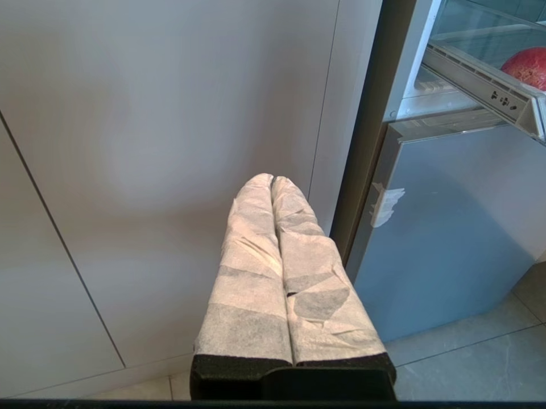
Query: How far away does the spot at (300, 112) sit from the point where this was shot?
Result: Estimated at 23.3 inches.
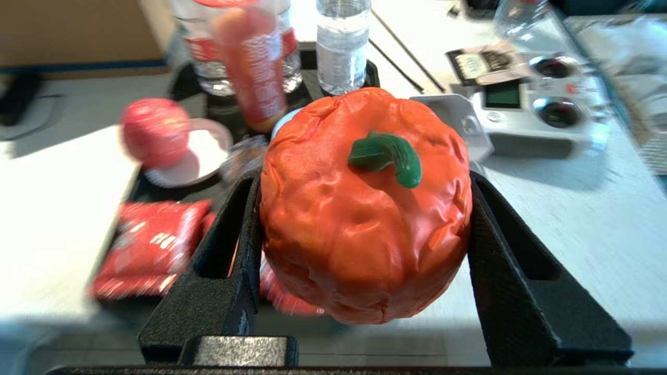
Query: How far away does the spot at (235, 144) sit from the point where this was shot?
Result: Estimated at 17.0 inches.
